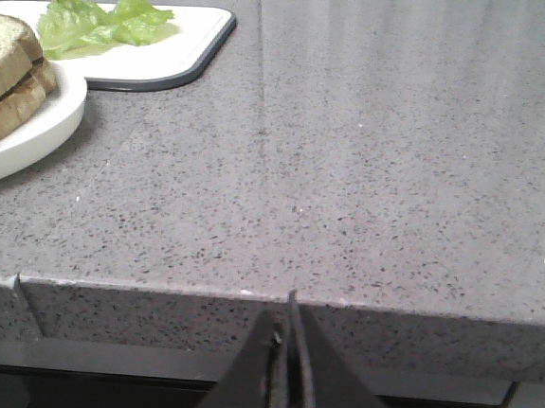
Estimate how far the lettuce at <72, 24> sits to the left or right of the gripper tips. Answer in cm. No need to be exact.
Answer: Relative to the jaws, the side-to-side position of the lettuce at <72, 24> is 19 cm to the left.
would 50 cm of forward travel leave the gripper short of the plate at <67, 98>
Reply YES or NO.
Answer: NO.
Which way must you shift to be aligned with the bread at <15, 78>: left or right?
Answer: Horizontally, the bread at <15, 78> is offset from the gripper to the left.
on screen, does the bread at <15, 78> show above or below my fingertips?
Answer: The bread at <15, 78> appears above the fingertips in the camera image.
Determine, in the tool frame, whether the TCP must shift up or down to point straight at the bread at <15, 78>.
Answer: In the gripper's own frame, pointing straight at the bread at <15, 78> requires the gripper to move up.
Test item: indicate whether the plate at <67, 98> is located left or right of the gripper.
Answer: Measured against the claw, the plate at <67, 98> lies left.
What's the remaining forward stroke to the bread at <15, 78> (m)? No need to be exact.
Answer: Ignoring sideways offset, the bread at <15, 78> is ahead of the fingertips along the gripper's pointing direction by 0.20 m.
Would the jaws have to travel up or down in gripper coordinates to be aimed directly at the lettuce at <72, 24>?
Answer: To aim directly at the lettuce at <72, 24>, the end effector must shift, in its own frame, up.
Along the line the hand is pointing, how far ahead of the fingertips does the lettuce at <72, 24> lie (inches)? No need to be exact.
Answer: In the gripper's forward direction, the gap from the tips to the lettuce at <72, 24> measures 14 in.
